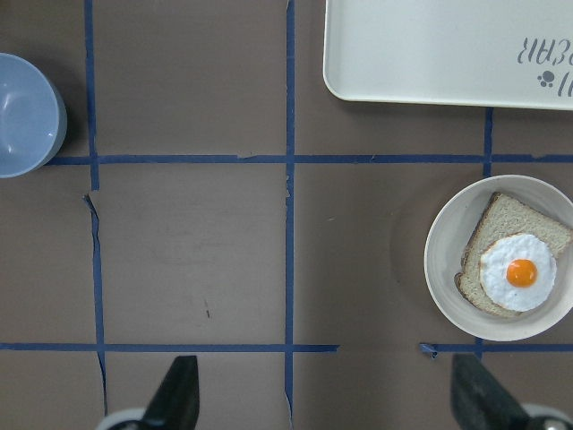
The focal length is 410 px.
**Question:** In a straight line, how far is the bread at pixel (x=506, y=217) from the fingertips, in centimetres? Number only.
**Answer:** 42

